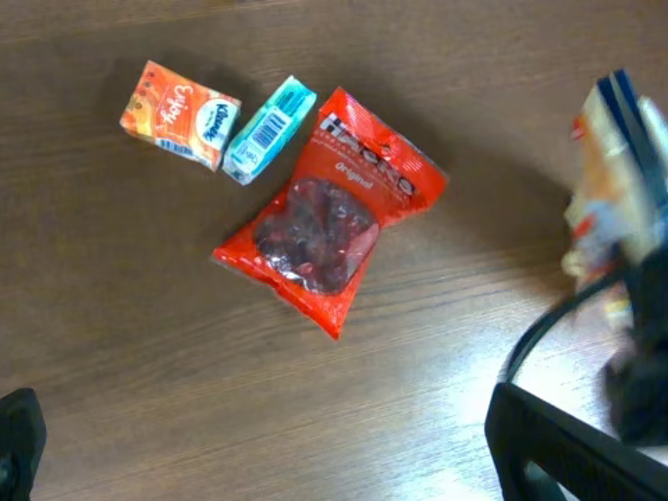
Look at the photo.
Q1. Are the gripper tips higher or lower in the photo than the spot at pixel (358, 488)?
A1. higher

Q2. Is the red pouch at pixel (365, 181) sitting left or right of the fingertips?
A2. right

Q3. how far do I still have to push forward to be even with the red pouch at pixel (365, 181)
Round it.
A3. 0.26m

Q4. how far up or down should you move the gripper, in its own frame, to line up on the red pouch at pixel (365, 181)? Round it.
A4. down by 0.03m

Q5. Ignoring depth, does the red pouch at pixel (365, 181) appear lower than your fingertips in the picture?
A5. no

